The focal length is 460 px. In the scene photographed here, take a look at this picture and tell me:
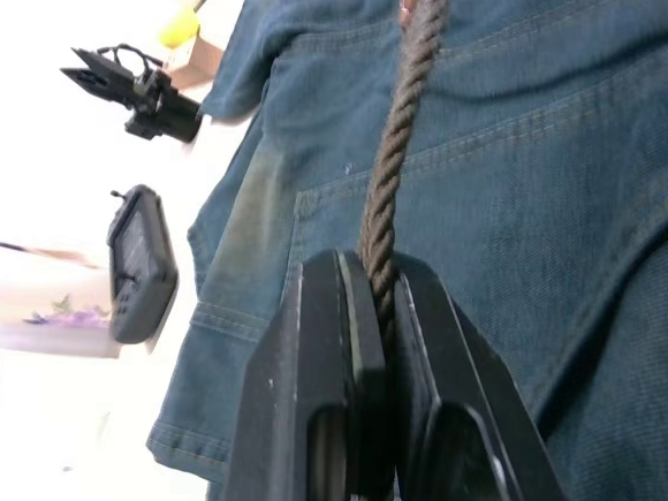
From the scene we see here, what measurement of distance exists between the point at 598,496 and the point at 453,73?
0.16 metres

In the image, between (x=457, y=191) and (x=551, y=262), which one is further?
(x=457, y=191)

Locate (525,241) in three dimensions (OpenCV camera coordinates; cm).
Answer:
(6.4, -0.3, 15.1)

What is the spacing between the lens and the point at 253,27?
1.414 ft

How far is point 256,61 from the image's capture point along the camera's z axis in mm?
359

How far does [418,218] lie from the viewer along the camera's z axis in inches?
7.60

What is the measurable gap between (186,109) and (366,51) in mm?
301

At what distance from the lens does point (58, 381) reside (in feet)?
1.56

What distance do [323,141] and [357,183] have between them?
0.05 meters

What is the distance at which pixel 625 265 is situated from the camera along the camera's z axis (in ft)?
0.41

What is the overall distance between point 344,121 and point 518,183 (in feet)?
0.42

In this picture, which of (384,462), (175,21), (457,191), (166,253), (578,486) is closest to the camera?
(384,462)

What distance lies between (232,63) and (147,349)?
309mm

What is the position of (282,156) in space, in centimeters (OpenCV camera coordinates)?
(-3.6, -6.4, 31.0)

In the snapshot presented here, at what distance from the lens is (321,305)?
2.67 inches

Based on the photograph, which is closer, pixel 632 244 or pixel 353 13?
pixel 632 244

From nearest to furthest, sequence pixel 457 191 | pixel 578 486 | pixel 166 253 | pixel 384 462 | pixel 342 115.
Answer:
1. pixel 384 462
2. pixel 578 486
3. pixel 457 191
4. pixel 342 115
5. pixel 166 253

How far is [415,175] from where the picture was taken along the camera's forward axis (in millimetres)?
199

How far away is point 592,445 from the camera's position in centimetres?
11.7

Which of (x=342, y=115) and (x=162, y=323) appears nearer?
(x=342, y=115)

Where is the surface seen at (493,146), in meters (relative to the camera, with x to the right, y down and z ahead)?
(0.060, -0.039, 0.169)

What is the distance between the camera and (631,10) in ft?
0.46

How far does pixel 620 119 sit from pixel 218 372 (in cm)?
23.7
